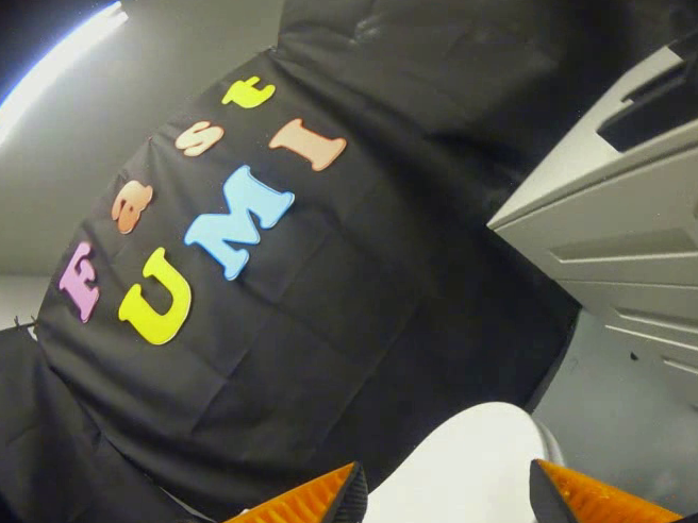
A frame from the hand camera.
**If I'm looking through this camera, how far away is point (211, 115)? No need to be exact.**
135 centimeters.

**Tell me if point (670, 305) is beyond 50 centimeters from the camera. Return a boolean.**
False

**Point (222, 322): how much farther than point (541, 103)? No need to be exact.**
32 centimeters.

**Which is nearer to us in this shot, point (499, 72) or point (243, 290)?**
Point (499, 72).

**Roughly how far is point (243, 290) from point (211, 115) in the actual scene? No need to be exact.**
93 centimeters.

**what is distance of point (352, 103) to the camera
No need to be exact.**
120 centimeters.

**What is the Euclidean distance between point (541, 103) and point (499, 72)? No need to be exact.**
16 centimeters.

